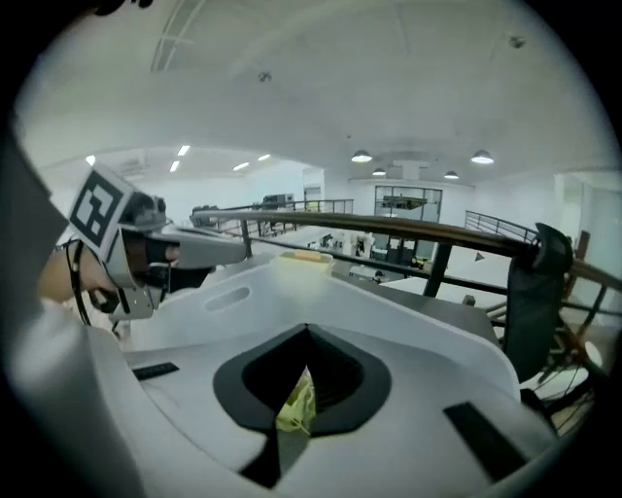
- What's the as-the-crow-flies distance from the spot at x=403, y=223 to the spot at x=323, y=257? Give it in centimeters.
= 35.5
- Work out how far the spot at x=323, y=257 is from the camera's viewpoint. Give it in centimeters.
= 54.8
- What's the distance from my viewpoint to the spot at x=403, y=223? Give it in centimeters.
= 52.8
